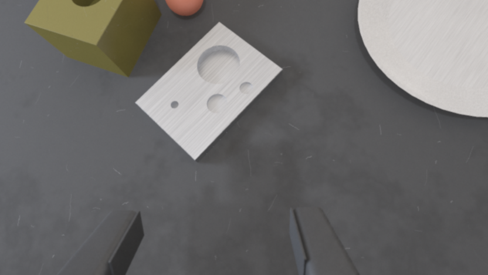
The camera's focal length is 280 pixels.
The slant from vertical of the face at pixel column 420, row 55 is 90 degrees.
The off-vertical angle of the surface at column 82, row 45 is 0 degrees.
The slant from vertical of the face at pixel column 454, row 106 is 68 degrees.
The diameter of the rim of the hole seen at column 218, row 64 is 5 cm.
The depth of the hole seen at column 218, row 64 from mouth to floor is 1 cm.
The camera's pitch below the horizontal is 73 degrees.
